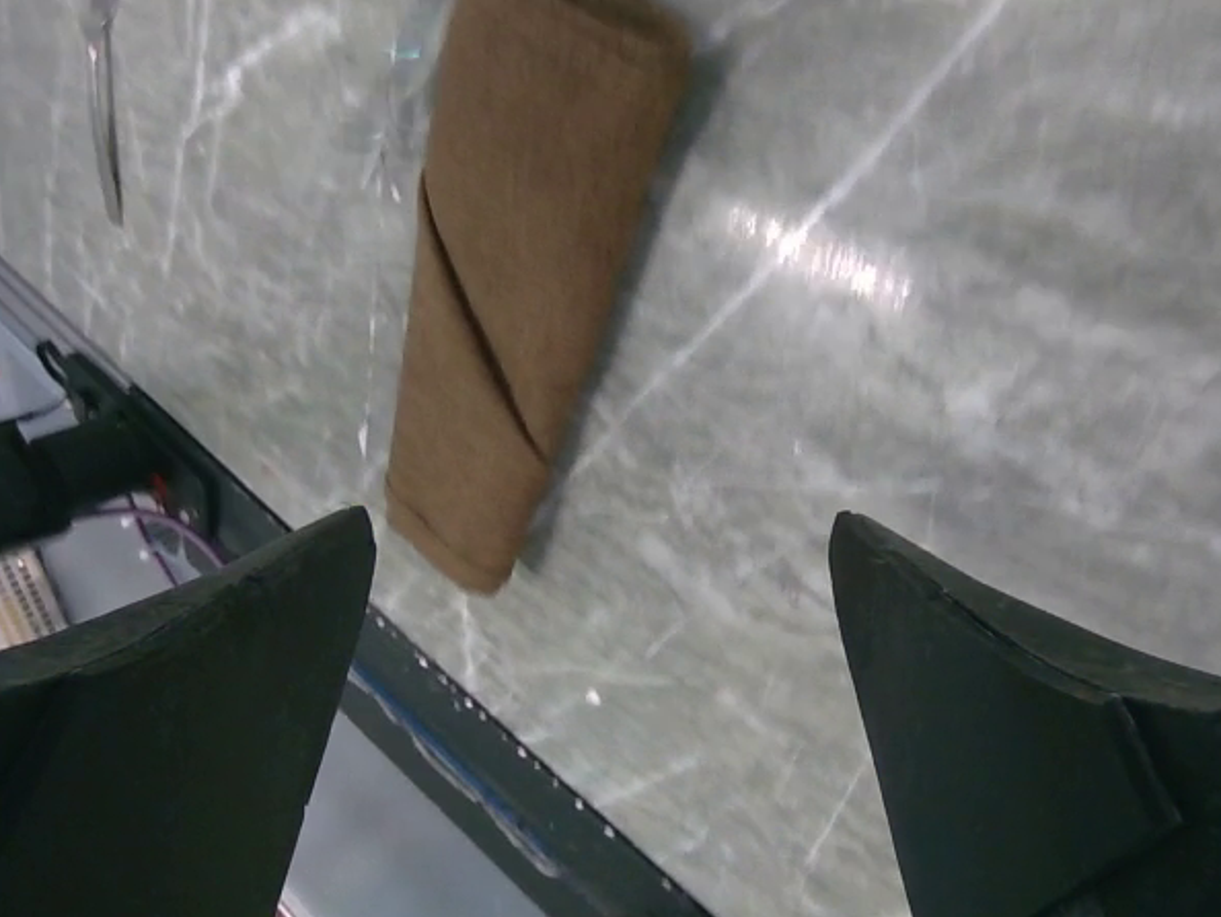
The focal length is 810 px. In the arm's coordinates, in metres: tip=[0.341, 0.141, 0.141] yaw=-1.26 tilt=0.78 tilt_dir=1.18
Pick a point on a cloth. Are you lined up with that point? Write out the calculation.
Cloth: at (562, 75)
Going straight down, the gripper lands at: (868, 359)
Gap right in the picture ≈ -0.087 m
Gap up in the picture ≈ 0.079 m
Picture right, in the arm's axes = (cos(yaw), sin(yaw)) = (cos(-1.26), sin(-1.26)) = (0.306, -0.952)
Picture up, in the arm's axes = (-sin(yaw), cos(yaw)) = (0.952, 0.306)
Move = gap right · picture right + gap up · picture up = -0.087 · (0.306, -0.952) + 0.079 · (0.952, 0.306) = (0.049, 0.107) m
Target = tip + move = (0.341, 0.141) + (0.049, 0.107) = (0.390, 0.248) m
Distance to move = √(0.049² + 0.107²) = 0.118 m
Lined up (within 0.02 m)? 0.118 ≥ 0.02, so no
